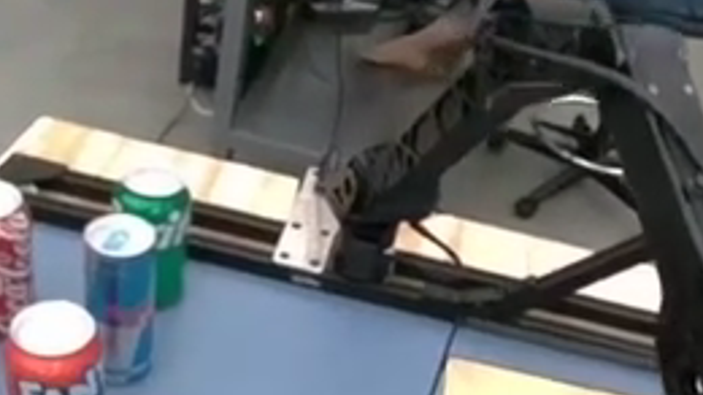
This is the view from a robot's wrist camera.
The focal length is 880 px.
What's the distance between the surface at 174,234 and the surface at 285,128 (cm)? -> 179 centimetres
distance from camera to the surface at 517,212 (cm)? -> 265 centimetres
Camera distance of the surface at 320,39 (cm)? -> 306 centimetres
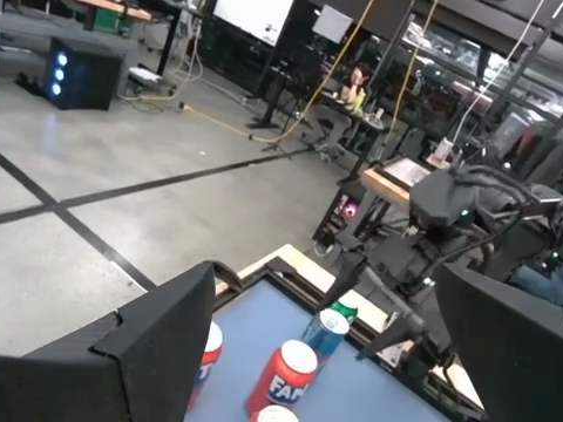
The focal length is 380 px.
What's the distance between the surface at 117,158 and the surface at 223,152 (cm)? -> 110 centimetres
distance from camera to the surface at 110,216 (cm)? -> 213 centimetres
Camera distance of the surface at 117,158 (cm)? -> 267 centimetres
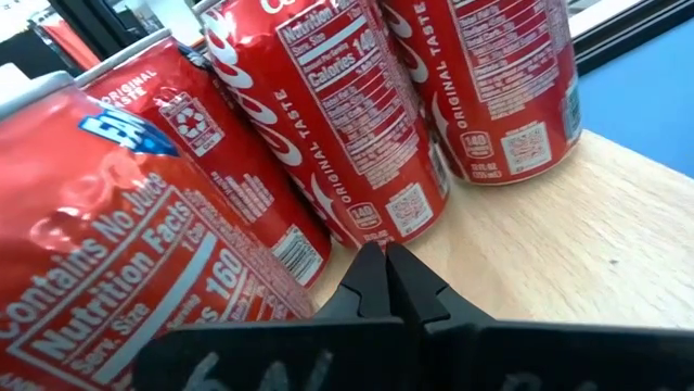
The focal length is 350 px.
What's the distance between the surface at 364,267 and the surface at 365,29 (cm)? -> 8 centimetres
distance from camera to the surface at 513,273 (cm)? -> 13 centimetres
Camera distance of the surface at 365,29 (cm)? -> 11 centimetres
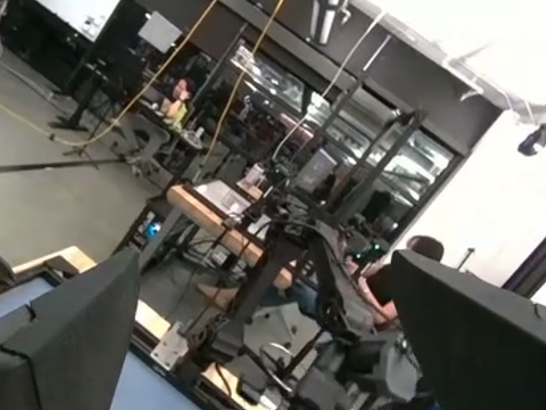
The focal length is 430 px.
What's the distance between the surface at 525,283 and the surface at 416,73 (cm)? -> 398 centimetres
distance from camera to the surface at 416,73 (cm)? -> 438 centimetres
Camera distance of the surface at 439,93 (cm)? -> 442 centimetres
